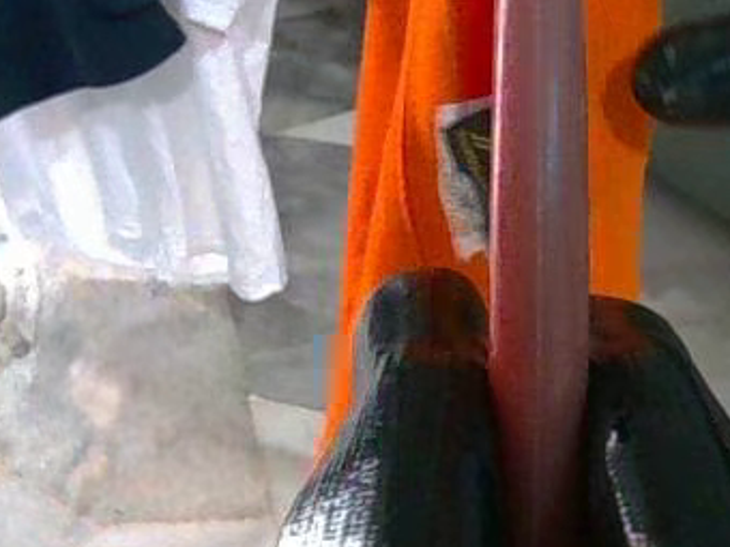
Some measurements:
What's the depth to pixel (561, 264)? 70 mm or so.
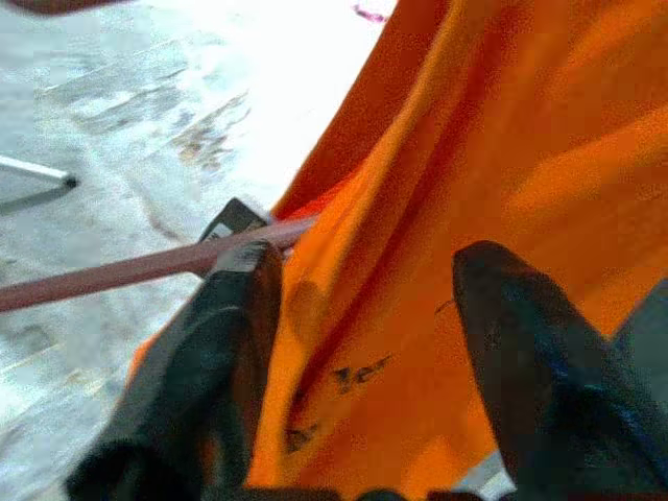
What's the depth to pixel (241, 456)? 64 mm or so.
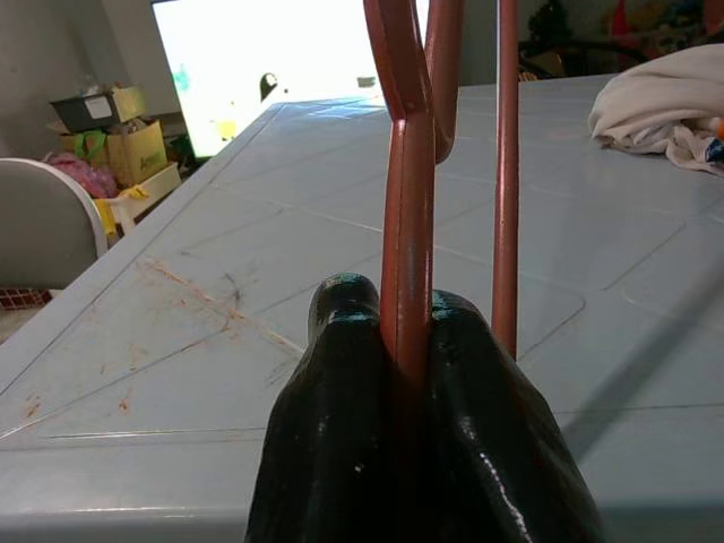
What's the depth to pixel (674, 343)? 173 mm or so.
